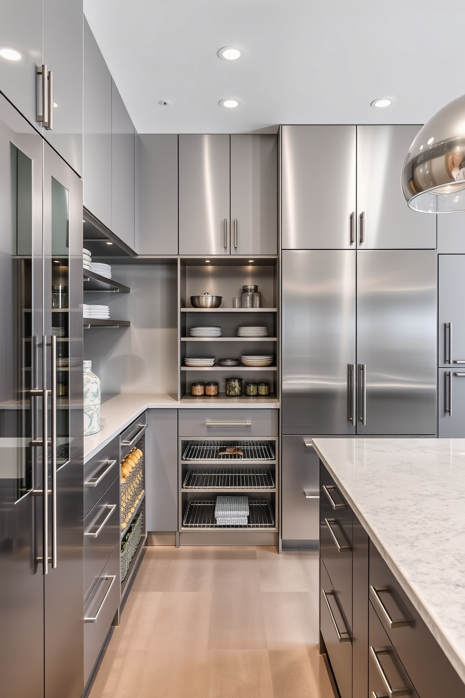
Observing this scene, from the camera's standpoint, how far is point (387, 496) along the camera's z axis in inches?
46.3

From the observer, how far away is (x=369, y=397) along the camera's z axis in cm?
278

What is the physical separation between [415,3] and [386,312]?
5.20 ft

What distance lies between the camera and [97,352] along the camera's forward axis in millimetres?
3318

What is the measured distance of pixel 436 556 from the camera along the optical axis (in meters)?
0.85

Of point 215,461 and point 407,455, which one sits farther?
point 215,461

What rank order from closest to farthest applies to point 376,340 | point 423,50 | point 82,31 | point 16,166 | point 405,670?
point 405,670 < point 16,166 < point 82,31 < point 423,50 < point 376,340

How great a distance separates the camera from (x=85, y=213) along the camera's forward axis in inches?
72.9

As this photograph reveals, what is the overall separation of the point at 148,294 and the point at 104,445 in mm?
1735

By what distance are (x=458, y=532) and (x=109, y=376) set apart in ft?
9.16

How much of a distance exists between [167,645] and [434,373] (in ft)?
7.19

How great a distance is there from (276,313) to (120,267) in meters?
1.25

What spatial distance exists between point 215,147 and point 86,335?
1.67m

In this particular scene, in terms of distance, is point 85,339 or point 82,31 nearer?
point 82,31

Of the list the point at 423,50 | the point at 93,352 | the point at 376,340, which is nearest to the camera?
the point at 423,50

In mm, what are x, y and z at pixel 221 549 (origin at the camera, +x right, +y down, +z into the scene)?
(-76, 1332, 2820)

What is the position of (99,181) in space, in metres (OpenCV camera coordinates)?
(-0.63, -0.79, 2.01)

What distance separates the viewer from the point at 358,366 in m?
2.76

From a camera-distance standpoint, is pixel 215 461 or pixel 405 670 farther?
pixel 215 461

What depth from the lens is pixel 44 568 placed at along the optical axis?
1.17m

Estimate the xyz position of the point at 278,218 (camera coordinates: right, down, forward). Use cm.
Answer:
(31, -87, 284)

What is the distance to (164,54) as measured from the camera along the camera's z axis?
2041 mm

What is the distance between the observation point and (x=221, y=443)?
3.20m
